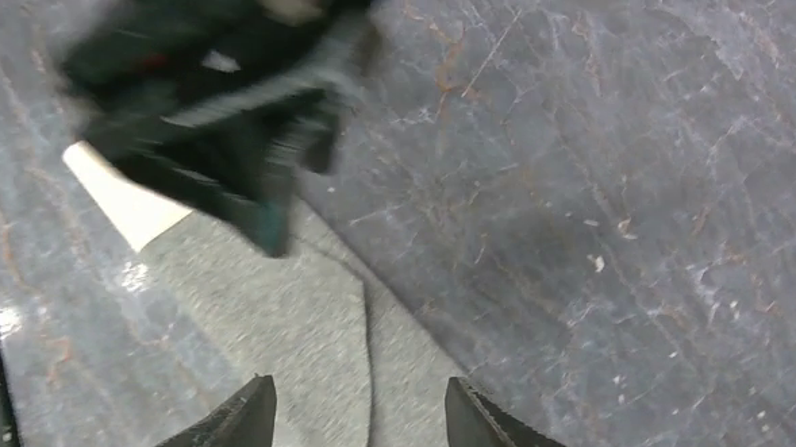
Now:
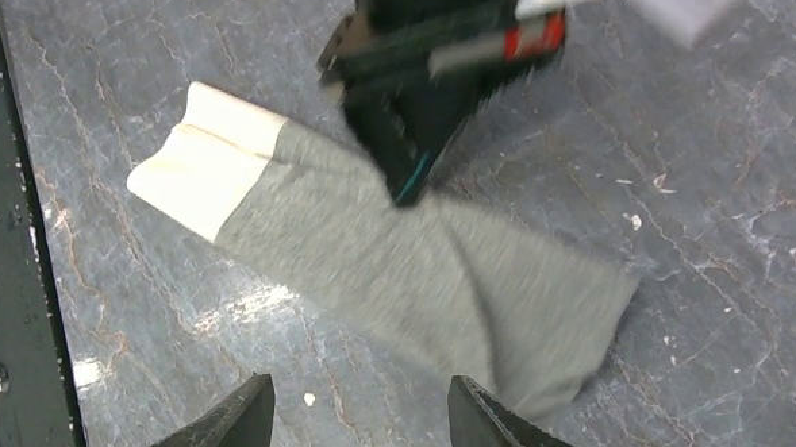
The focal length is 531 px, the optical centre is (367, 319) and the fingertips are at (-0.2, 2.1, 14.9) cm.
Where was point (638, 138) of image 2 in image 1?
[608, 181]
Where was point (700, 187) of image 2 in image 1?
[660, 235]
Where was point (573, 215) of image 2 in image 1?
[541, 252]
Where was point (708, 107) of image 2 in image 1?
[674, 157]
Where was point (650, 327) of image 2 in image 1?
[603, 367]
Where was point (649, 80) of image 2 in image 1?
[623, 123]
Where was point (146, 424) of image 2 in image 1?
[94, 438]
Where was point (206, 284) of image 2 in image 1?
[161, 294]
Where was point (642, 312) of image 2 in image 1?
[597, 352]
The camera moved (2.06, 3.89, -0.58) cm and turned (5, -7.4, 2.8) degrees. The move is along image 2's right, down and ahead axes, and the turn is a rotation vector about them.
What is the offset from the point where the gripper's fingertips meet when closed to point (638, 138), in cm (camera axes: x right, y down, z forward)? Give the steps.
In image 1: (608, 181)
Lens distortion: small
With the camera's turn undone = (608, 181) rotated by (-5, 7.4, -2.8) degrees = (684, 208)
Shift in y = 208 - 138 = 70 px
Pixels from centre = 208 - 319 = -111 px
Depth = (focal length · move down - pixels from centre · move ahead) / shift = (531 · 3.89 - (-111) · (-0.58)) / 70 = (2065.59 - 64.38) / 70 = 2001.21 / 70 = 28.6 cm
Right of the camera ≈ 14.7 cm
Down from the camera ≈ -9.9 cm
From the fingertips = (right, down, depth) - fingertips = (14.7, -9.9, 28.6) - (-0.2, 2.1, 14.9) = (14.9, -12.0, 13.7) cm
Would the fingertips close on that exact spot? no
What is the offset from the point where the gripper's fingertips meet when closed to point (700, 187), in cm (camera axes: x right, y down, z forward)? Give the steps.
In image 1: (660, 235)
Lens distortion: small
With the camera's turn undone = (660, 235) rotated by (-5, 7.4, -2.8) degrees = (749, 260)
Shift in y = 260 - 187 = 73 px
Pixels from centre = 260 - 319 = -59 px
Depth = (focal length · move down - pixels from centre · move ahead) / shift = (531 · 3.89 - (-59) · (-0.58)) / 73 = (2065.59 - 34.22) / 73 = 2031.37 / 73 = 27.8 cm
Right of the camera ≈ 17.6 cm
Down from the camera ≈ -7.1 cm
From the fingertips = (right, down, depth) - fingertips = (17.6, -7.1, 27.8) - (-0.2, 2.1, 14.9) = (17.8, -9.2, 12.9) cm
Would the fingertips close on that exact spot? no
